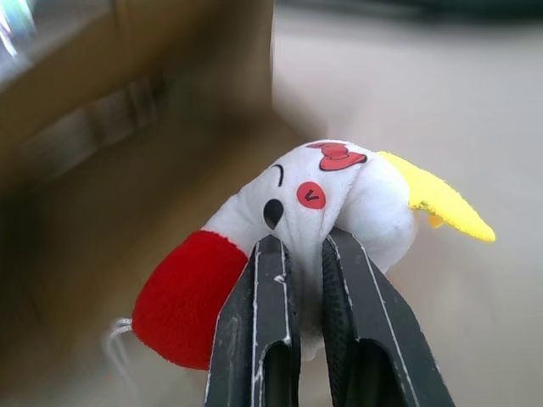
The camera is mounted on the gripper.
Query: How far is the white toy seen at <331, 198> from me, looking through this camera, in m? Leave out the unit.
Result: 0.090
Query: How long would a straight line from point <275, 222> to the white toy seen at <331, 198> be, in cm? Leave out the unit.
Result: 1.6
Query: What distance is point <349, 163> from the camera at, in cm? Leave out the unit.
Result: 9.7
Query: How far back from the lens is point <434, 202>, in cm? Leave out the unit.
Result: 10.7
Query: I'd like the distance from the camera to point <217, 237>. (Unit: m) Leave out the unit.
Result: 0.101
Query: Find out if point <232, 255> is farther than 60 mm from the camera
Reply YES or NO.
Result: YES
